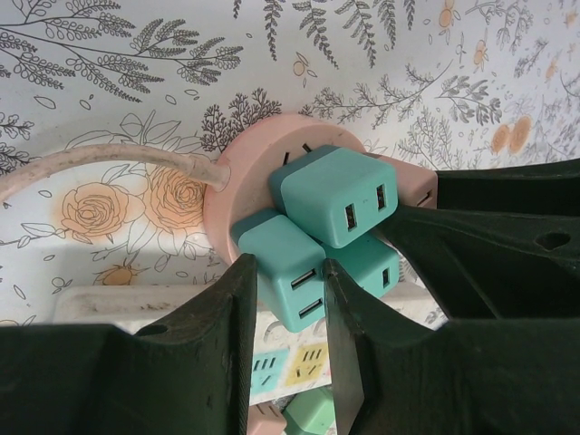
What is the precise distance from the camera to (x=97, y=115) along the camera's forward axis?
0.146 meters

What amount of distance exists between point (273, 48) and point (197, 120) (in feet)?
0.177

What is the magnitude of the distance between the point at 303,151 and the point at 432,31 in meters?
0.145

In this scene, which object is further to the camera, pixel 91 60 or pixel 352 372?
pixel 91 60

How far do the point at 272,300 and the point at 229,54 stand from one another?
0.115m

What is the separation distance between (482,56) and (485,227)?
0.213m

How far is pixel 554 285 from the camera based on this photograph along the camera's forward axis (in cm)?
12.7

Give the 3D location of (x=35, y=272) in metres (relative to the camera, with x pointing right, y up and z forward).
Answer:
(-0.111, -0.024, 0.155)

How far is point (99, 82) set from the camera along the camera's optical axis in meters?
0.142

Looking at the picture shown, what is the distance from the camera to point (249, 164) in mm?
163

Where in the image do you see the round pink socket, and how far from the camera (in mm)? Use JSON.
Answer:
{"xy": [240, 173], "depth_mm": 165}

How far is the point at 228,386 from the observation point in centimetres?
8.7

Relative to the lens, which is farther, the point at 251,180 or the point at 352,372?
the point at 251,180

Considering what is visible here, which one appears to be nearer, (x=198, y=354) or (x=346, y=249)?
(x=198, y=354)

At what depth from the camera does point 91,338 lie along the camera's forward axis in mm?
35

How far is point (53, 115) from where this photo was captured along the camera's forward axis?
13.8 cm

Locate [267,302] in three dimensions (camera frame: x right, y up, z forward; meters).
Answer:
(-0.008, -0.037, 0.156)

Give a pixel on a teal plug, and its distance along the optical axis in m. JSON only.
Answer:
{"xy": [285, 266], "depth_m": 0.139}

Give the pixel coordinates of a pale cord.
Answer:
(100, 154)

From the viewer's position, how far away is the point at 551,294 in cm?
12.9
